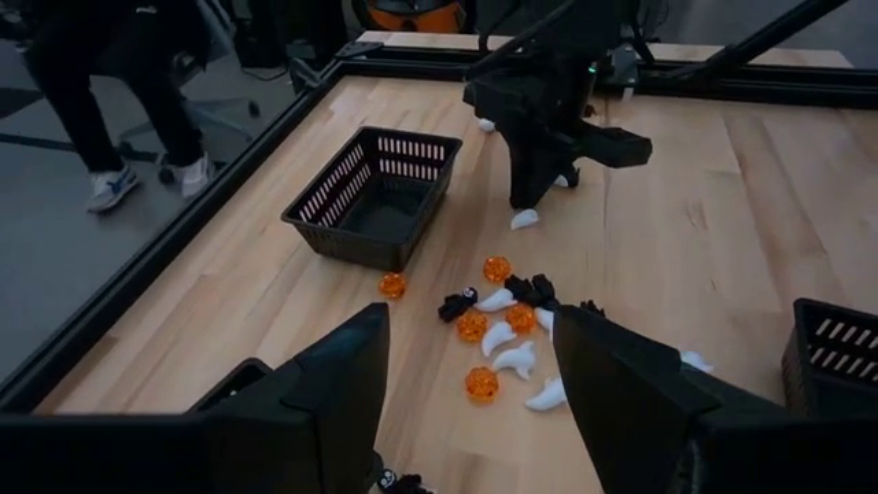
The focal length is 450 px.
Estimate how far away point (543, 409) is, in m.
0.30
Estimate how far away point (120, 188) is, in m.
1.92
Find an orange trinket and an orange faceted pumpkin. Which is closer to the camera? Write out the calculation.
Orange trinket: pixel (483, 384), depth ≈ 30.7 cm
Orange faceted pumpkin: pixel (473, 320), depth ≈ 34.4 cm
Depths: 30.7 < 34.4
Answer: orange trinket
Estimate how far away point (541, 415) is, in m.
0.29
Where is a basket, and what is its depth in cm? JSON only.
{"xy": [361, 213], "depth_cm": 44.9}
